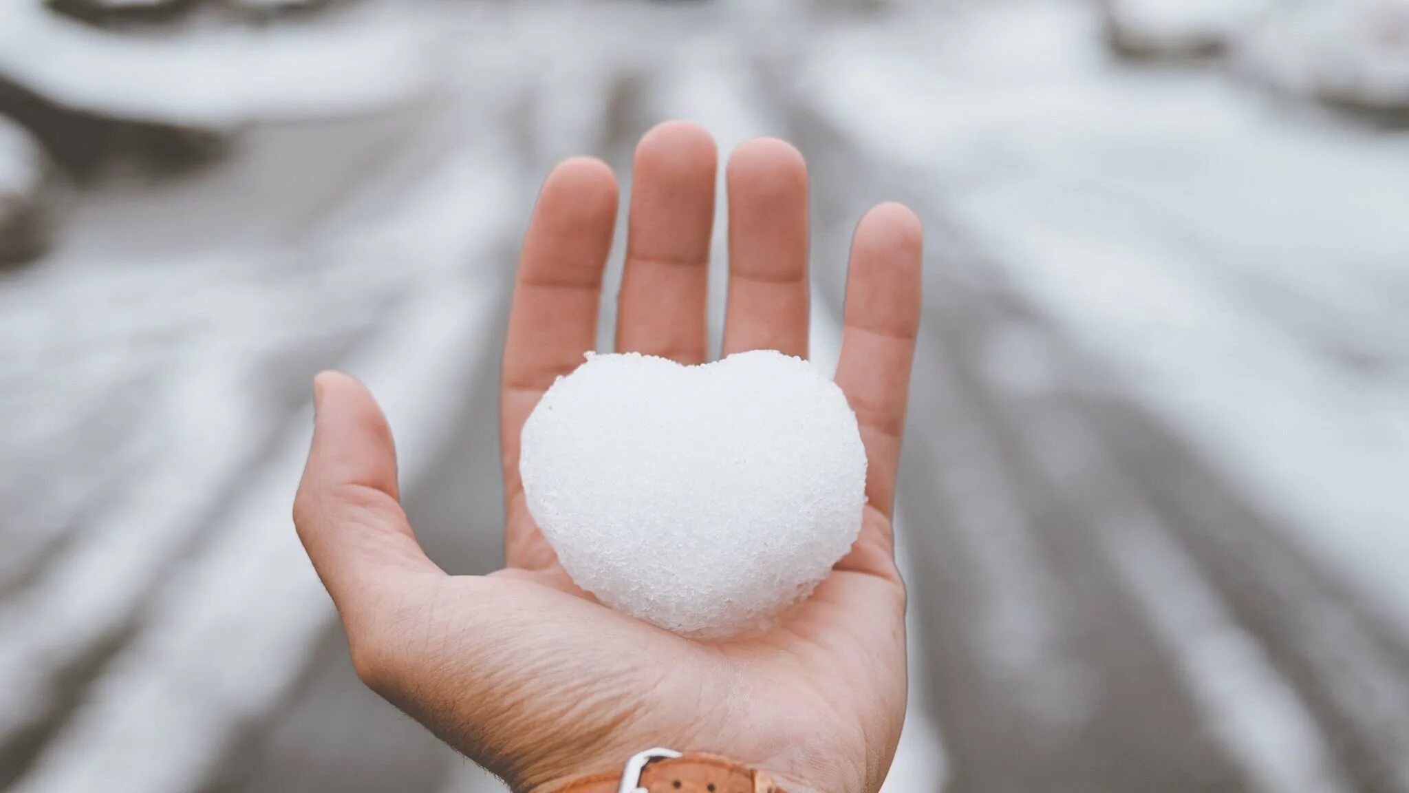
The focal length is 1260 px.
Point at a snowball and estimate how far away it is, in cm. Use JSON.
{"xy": [696, 486], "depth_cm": 26.0}
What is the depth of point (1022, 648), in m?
0.34
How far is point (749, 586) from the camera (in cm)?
26.0
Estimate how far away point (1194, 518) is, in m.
0.37
